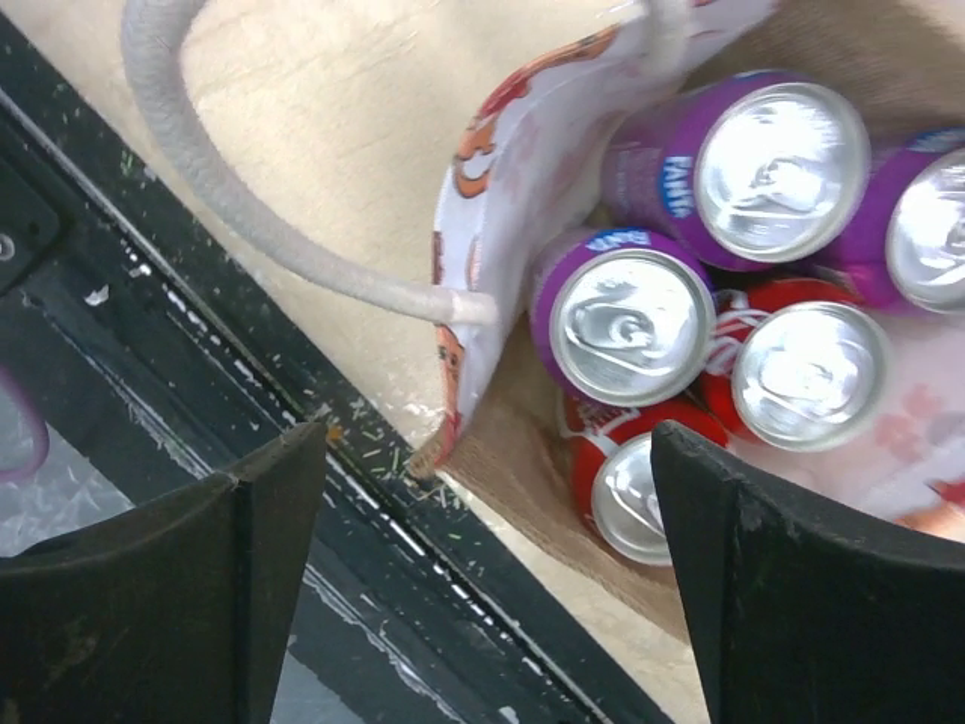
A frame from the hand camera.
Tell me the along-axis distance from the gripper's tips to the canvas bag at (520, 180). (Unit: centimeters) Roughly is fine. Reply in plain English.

The approach-axis offset between the TCP and the canvas bag at (520, 180) is 11 cm.

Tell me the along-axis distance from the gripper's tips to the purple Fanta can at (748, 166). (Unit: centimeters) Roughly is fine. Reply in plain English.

The approach-axis offset between the TCP and the purple Fanta can at (748, 166) is 8 cm.

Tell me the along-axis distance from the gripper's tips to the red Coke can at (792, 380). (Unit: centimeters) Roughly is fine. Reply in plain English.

The approach-axis offset between the TCP and the red Coke can at (792, 380) is 4 cm.

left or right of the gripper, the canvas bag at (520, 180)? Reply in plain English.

The canvas bag at (520, 180) is positioned to the gripper's right.

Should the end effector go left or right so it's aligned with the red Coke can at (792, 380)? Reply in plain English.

Relative to the gripper, the red Coke can at (792, 380) is on the right.

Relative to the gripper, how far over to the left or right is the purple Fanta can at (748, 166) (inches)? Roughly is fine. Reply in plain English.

The sideways correction needed to align the end effector with the purple Fanta can at (748, 166) is 3 in right.

